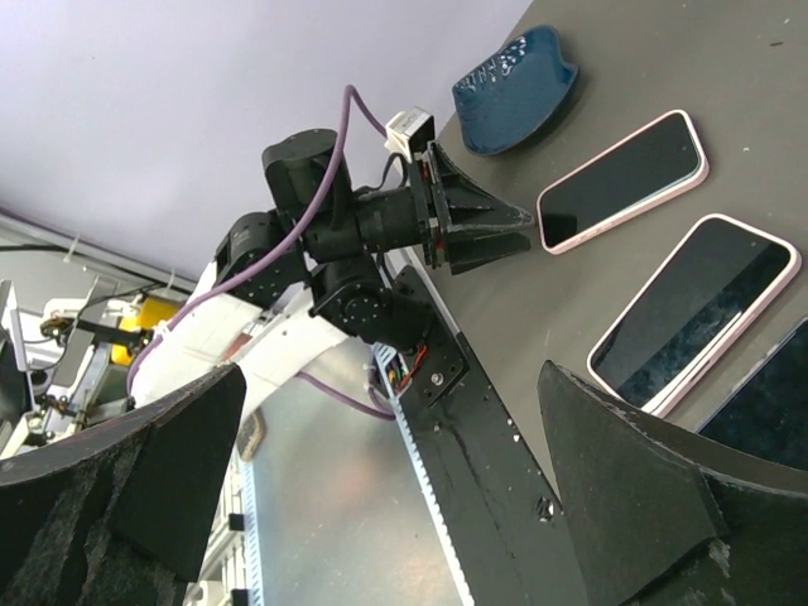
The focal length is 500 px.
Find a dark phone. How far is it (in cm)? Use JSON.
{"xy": [761, 422], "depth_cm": 29.9}
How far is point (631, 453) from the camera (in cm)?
9.1
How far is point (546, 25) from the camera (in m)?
0.550
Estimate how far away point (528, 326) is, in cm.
47.6
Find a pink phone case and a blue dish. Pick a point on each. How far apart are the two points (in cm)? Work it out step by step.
Pink phone case: pixel (700, 176), depth ≈ 38.0 cm
Blue dish: pixel (518, 89), depth ≈ 57.8 cm
Difference in the image plane ≈ 18.2 cm
Depth difference = 57.8 - 38.0 = 19.8 cm
Distance = sqrt(difference in the image plane^2 + depth difference^2) = sqrt(18.2^2 + 19.8^2) = 26.9 cm
